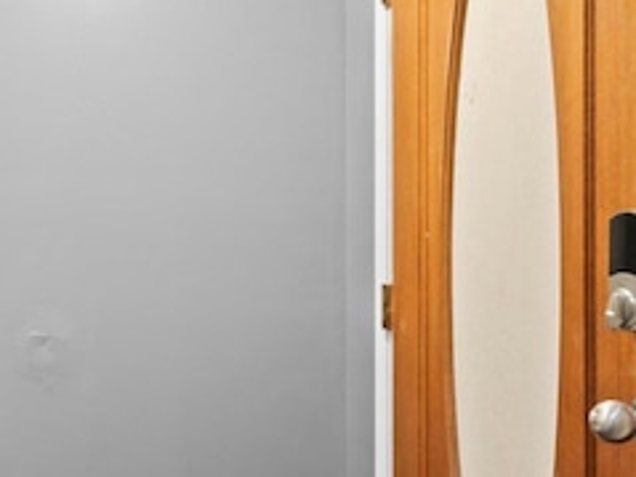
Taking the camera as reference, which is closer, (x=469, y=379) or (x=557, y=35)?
(x=557, y=35)

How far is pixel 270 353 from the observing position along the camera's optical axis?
8.66 feet

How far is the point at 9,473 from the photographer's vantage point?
2465 mm

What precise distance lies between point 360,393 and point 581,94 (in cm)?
128

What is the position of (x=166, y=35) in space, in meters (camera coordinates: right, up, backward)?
(-0.41, 0.55, -2.61)

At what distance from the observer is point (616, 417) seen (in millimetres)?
1231

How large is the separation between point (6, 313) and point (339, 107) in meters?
1.07

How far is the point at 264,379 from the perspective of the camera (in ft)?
8.63

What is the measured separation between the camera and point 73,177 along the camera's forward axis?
254cm

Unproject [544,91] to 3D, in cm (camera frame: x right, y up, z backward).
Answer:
(32, 21, -154)

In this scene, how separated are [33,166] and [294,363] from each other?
2.92 ft

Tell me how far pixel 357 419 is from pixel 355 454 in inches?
3.8

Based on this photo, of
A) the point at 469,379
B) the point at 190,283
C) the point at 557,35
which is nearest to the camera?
the point at 557,35

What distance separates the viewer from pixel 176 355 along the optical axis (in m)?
2.58

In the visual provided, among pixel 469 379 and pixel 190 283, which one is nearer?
pixel 469 379

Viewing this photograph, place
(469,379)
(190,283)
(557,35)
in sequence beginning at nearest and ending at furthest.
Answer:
(557,35)
(469,379)
(190,283)

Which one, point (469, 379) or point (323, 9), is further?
point (323, 9)

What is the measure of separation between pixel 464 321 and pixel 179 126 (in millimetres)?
1076

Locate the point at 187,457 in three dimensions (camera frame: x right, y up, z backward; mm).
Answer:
(-352, -594, -2573)

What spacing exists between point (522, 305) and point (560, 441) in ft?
0.78

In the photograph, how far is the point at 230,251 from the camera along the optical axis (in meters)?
2.63

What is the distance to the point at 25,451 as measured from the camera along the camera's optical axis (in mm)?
2477

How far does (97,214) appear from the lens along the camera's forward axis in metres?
2.55
